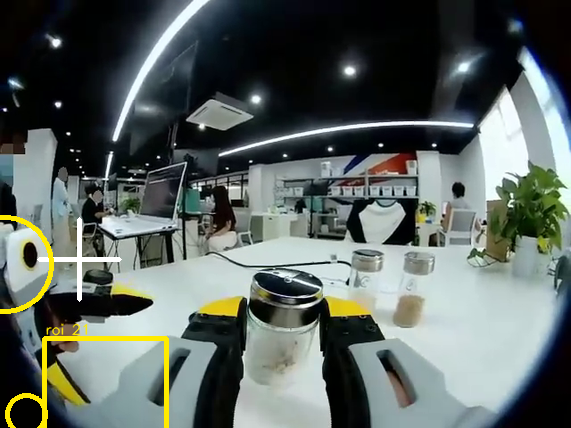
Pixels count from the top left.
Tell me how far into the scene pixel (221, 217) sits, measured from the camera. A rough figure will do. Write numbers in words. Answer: two hundred thirty-one centimetres
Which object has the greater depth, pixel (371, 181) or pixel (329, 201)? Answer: pixel (329, 201)
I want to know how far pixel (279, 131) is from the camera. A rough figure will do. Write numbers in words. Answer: four hundred thirty-five centimetres
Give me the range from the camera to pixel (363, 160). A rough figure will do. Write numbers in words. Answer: four hundred ninety-eight centimetres
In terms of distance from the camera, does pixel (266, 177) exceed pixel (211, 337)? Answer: yes
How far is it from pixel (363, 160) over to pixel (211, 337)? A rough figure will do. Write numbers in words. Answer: five hundred sixty-seven centimetres
